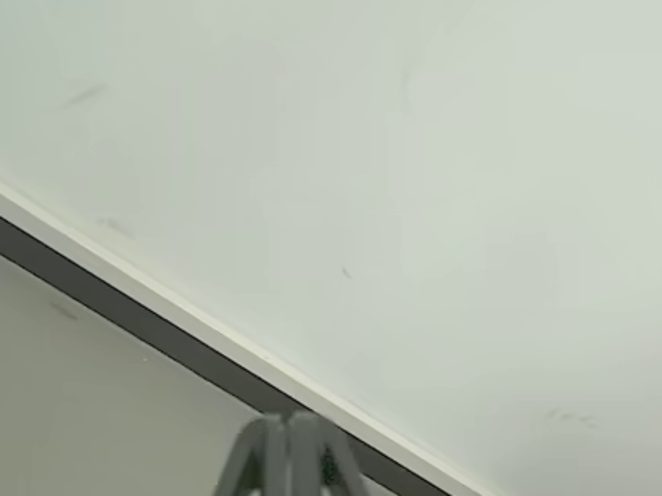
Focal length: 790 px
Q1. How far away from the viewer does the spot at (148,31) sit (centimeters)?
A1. That's 66.9 centimeters.

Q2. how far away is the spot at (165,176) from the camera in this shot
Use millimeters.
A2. Around 731 millimeters.

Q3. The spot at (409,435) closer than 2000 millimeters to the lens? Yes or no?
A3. Yes.

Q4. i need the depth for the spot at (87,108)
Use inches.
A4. Maybe 27.8 inches.

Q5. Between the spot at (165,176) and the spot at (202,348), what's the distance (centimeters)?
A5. Around 19.3 centimeters, point to point.

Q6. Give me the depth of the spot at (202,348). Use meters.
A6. Maybe 0.819 meters.

